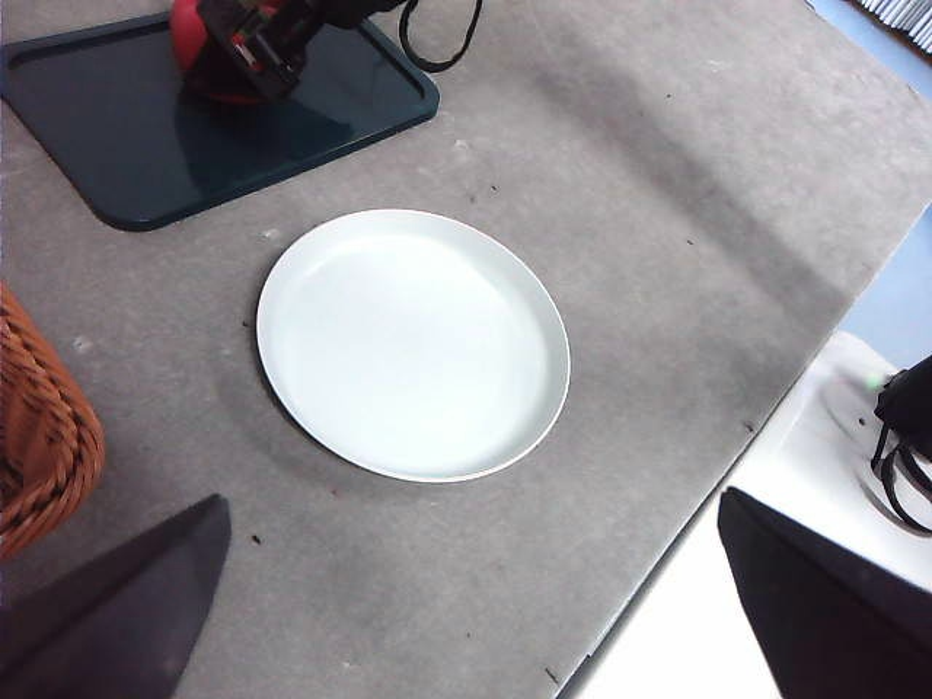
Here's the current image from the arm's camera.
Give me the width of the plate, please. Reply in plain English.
roughly 7 inches
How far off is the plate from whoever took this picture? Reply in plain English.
Its depth is about 16 inches.
